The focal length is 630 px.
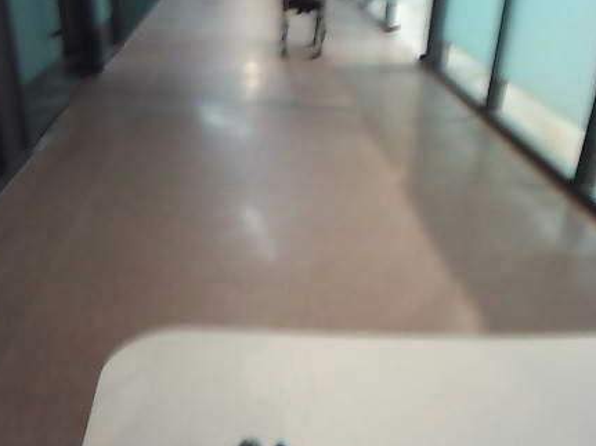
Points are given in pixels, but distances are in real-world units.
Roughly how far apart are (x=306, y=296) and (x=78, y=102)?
211.0 centimetres

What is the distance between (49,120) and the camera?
3.024m

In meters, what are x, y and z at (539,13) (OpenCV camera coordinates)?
(1.121, -0.974, 2.870)

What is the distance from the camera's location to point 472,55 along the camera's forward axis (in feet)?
12.103

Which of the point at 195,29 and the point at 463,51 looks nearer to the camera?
the point at 463,51

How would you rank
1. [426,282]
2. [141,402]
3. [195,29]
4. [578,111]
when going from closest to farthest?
[141,402]
[426,282]
[578,111]
[195,29]

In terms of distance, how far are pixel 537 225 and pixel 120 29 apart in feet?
11.063

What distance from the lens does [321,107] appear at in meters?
3.519

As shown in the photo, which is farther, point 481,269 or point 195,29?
point 195,29

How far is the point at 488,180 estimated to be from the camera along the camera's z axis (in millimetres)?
2671

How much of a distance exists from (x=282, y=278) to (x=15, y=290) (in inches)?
29.28

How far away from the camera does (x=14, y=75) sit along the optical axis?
248.6 cm

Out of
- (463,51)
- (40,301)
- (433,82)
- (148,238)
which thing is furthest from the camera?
(433,82)

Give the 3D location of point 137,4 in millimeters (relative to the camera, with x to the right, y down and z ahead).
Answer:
(-1246, -1703, 4952)

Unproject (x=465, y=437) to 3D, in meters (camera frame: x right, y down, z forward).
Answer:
(0.094, 0.121, 0.352)

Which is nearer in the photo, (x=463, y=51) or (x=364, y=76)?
(x=463, y=51)

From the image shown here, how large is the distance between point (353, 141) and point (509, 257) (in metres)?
1.170

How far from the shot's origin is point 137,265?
193.0 centimetres

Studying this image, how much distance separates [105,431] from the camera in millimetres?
345

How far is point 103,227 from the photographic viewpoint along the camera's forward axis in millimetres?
2142

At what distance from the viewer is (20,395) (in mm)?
1418

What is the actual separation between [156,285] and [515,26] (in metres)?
2.311

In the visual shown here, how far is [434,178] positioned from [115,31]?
275.7 cm
